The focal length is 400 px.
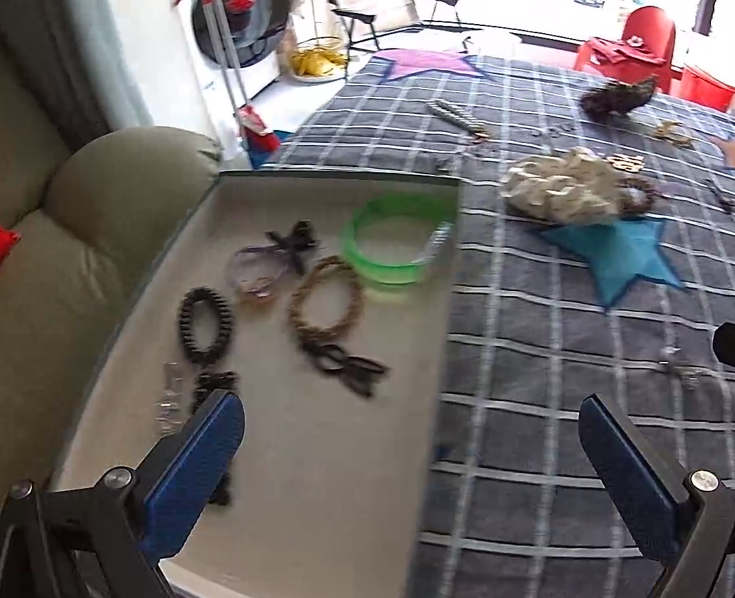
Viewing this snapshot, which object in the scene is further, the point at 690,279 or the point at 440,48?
the point at 440,48

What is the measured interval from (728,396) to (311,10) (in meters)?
2.14

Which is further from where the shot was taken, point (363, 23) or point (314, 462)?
point (363, 23)

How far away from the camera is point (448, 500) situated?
18.2 centimetres

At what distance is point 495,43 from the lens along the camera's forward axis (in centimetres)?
150.9

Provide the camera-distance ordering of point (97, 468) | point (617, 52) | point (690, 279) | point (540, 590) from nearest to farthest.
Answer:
point (540, 590) → point (97, 468) → point (690, 279) → point (617, 52)

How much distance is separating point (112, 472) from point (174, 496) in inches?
0.62

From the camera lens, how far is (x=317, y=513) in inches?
7.26

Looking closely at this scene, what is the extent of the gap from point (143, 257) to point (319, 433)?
1.315 ft

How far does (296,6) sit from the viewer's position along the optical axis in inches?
57.12

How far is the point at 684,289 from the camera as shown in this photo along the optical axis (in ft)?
0.77

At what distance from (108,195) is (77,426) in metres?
0.44

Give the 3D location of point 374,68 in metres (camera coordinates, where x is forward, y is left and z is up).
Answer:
(0.515, -0.003, 0.332)

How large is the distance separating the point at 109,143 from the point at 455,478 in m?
0.74

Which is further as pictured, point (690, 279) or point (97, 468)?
point (690, 279)

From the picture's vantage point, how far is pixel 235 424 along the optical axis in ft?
0.34

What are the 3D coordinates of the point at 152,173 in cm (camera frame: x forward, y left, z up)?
(50.5, 31.8, 17.5)

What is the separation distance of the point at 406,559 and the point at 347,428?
0.08 metres

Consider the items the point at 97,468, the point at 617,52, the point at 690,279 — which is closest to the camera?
the point at 97,468

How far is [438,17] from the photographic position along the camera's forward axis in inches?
58.76

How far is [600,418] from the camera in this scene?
0.09 meters

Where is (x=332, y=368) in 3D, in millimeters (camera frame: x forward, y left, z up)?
(232, 21, -40)

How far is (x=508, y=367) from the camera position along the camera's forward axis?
221 mm
